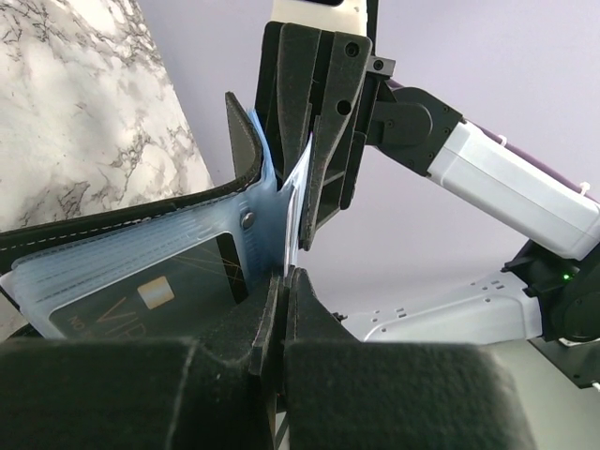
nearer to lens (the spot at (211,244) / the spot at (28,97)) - the spot at (211,244)
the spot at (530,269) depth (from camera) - 0.37 m
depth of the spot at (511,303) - 0.35 m
